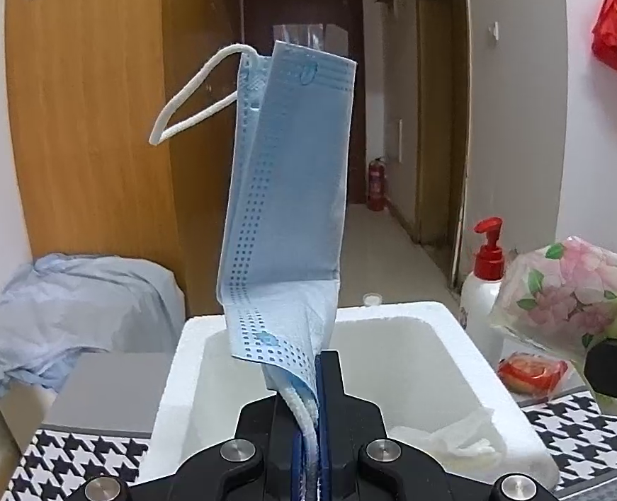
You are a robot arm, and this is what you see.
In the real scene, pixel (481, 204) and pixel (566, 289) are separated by 2.0 m, point to point.
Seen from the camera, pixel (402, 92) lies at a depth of 3.0 m.
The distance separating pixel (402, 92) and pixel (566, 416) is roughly 3.0 m.
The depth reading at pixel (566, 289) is 0.1 m.
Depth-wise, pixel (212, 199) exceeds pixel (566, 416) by 1.6 m.
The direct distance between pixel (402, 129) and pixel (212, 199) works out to 1.8 m.
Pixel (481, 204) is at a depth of 1.9 m.
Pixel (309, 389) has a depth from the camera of 0.1 m.
